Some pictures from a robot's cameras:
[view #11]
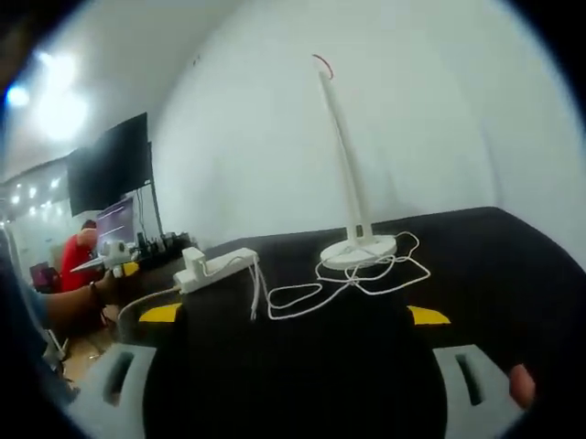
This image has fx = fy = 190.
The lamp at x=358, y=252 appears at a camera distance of 315 mm.
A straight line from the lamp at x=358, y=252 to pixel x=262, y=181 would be 660 mm long.
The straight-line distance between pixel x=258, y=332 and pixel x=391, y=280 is 170 mm.
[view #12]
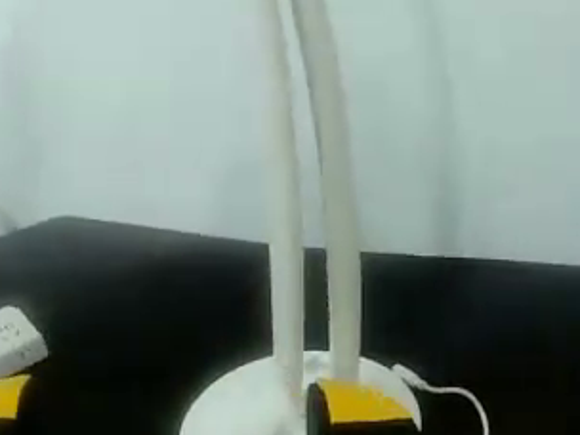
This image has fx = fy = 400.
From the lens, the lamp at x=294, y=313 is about 199 mm away.
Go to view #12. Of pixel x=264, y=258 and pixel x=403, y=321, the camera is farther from pixel x=264, y=258.
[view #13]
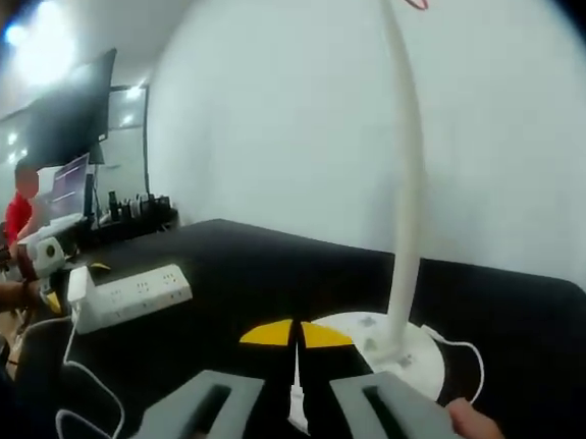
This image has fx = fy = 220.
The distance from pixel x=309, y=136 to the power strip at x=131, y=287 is 472 mm.
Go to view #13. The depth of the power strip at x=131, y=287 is 236 mm.
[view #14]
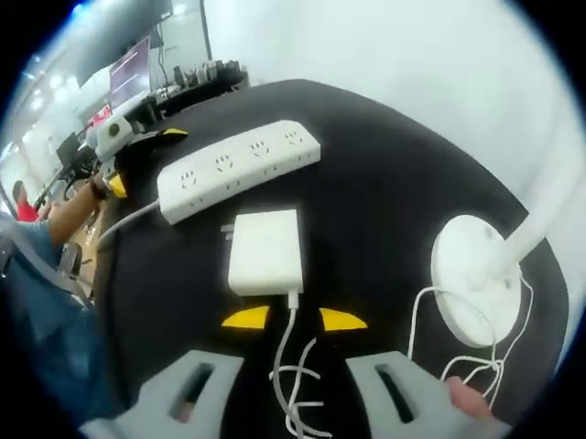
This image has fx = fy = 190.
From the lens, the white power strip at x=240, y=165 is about 201 mm away.
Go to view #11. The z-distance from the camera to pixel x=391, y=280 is 214 mm.
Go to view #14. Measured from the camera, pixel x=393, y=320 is 121 mm away.
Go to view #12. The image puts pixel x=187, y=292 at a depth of 434 mm.
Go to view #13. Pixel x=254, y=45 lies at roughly 545 mm from the camera.
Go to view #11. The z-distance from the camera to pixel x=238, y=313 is 227 mm.
